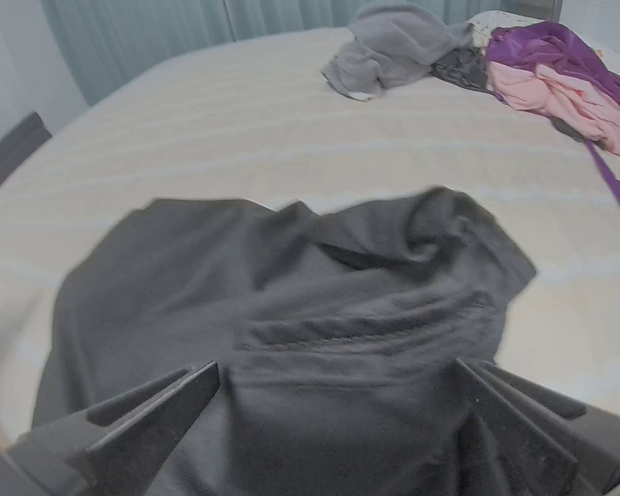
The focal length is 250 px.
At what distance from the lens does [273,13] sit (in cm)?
108.4

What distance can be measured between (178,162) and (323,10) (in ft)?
4.59

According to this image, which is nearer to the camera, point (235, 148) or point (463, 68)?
point (235, 148)

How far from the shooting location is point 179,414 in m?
0.07

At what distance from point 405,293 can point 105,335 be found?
17.8cm

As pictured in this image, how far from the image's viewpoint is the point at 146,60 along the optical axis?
1341mm

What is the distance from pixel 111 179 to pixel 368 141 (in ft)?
1.10

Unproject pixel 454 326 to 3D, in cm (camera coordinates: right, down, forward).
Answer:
(6.4, 3.6, 10.1)

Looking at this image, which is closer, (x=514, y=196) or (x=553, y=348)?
(x=553, y=348)

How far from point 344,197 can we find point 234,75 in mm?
506

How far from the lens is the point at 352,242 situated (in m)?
0.14

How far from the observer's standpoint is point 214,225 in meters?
0.15

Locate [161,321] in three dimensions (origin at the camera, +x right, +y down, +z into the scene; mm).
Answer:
(-82, 41, 128)

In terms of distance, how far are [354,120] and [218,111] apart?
0.22 metres

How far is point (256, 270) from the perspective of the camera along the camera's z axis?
0.14 metres

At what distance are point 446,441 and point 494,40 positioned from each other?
510 millimetres

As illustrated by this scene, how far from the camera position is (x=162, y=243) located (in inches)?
6.32

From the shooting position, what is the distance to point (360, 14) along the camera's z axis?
12.36 inches

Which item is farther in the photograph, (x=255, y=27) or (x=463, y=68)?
(x=255, y=27)

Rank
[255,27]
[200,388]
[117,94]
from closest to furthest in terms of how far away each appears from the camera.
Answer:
1. [200,388]
2. [117,94]
3. [255,27]

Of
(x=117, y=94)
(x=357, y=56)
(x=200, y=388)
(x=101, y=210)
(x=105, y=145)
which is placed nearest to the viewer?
(x=200, y=388)

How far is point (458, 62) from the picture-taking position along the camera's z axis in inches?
12.71

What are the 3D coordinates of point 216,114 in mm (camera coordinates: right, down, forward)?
(-146, -203, 352)
